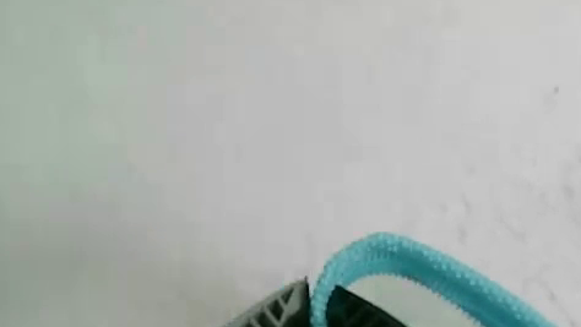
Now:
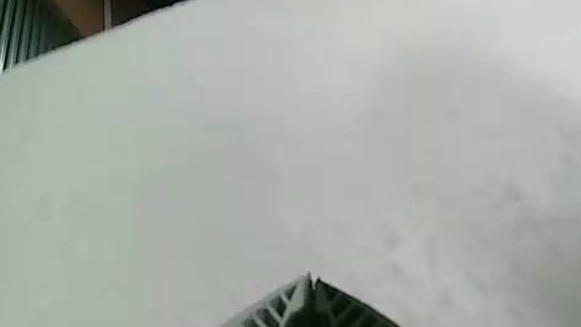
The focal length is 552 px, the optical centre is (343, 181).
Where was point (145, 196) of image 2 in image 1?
[3, 198]
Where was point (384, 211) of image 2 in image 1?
[272, 272]
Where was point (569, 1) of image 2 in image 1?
[496, 69]
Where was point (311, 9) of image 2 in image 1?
out of view
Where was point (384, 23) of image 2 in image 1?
[306, 39]
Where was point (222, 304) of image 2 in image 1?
out of view
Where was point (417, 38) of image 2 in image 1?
[338, 69]
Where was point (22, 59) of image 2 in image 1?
out of view
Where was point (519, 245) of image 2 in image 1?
out of view
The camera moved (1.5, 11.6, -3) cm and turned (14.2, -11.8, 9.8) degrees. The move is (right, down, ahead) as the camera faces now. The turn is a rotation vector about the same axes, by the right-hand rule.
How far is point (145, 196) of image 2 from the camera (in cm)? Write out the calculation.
In image 1: (3, 198)
Lens distortion: small
With the camera's turn undone = (3, 198) rotated by (-14.2, 11.8, -9.8) degrees = (150, 377)
Disparity in y = 377 - 196 = 181 px
Pixels from centre = 377 - 181 = 196 px
Depth = (focal length * move down - pixels from centre * move ahead) / disparity = (552 * 11.6 - 196 * (-3)) / 181 = (6403.2 - (-588)) / 181 = 6991.2 / 181 = 38.6 cm
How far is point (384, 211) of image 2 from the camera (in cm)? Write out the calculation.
In image 1: (272, 272)
Lens distortion: small
With the camera's turn undone = (272, 272) rotated by (-14.2, 11.8, -9.8) degrees = (415, 423)
Disparity in y = 423 - 211 = 212 px
Pixels from centre = 423 - 181 = 242 px
Depth = (focal length * move down - pixels from centre * move ahead) / disparity = (552 * 11.6 - 242 * (-3)) / 212 = (6403.2 - (-726)) / 212 = 7129.2 / 212 = 33.6 cm
